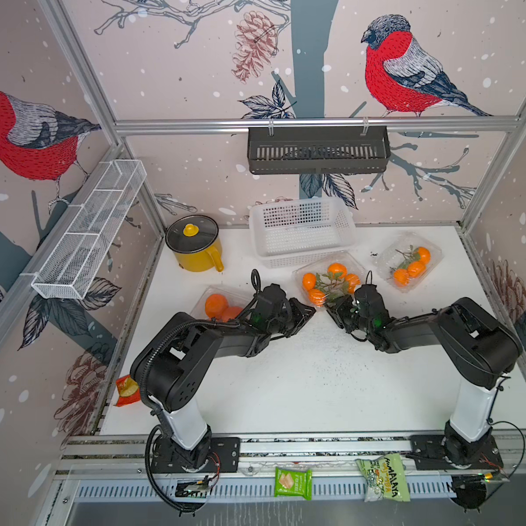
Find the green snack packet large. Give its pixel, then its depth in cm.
(386, 478), 70.6 cm
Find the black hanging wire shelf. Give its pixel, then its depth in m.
(270, 152), 0.956 m
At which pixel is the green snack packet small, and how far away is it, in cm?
(287, 482), 69.9 cm
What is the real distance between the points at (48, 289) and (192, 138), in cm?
57.8
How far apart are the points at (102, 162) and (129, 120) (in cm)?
15.2
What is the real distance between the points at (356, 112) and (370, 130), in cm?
7.9
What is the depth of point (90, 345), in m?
0.867
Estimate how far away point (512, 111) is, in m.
0.931
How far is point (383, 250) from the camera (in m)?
1.105
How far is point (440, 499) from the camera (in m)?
0.697
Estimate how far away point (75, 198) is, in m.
0.798
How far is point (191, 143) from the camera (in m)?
1.024
